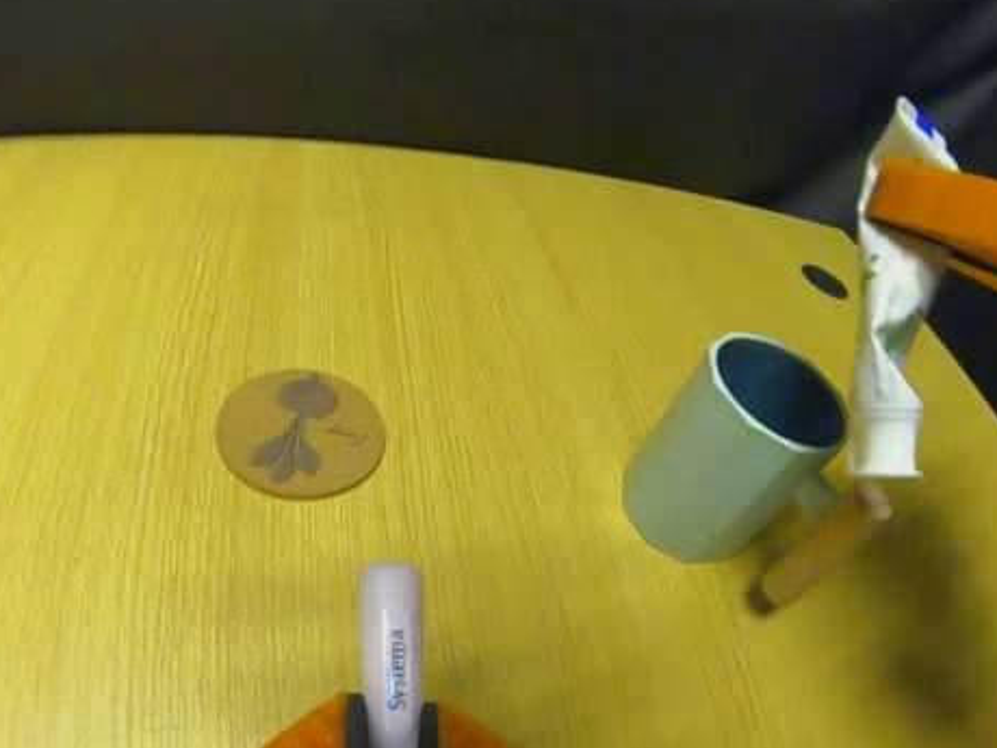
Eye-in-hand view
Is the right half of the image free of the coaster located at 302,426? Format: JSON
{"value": "yes"}
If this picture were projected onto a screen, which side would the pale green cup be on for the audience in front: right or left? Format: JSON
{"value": "right"}
